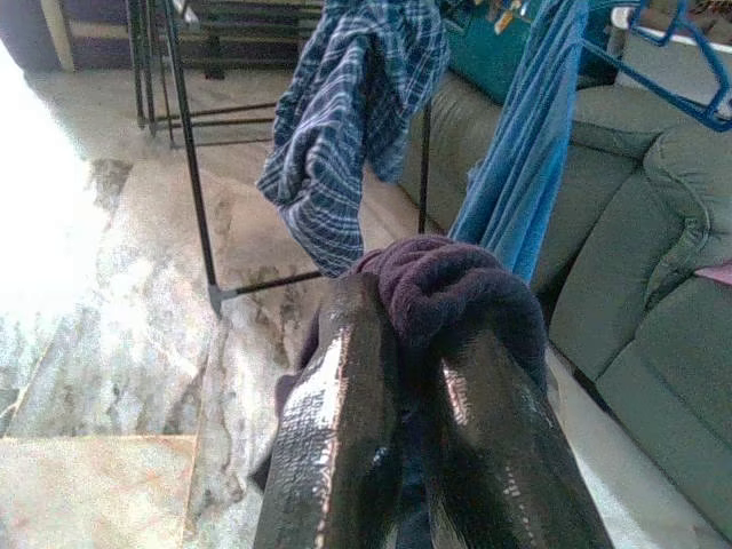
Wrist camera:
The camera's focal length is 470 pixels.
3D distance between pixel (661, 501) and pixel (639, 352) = 29.9 cm
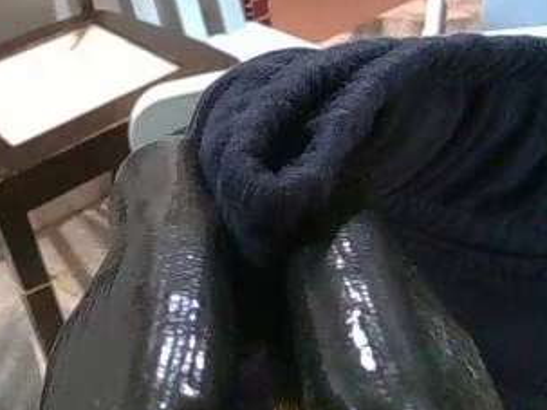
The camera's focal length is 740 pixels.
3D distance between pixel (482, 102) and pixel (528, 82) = 0.8 cm
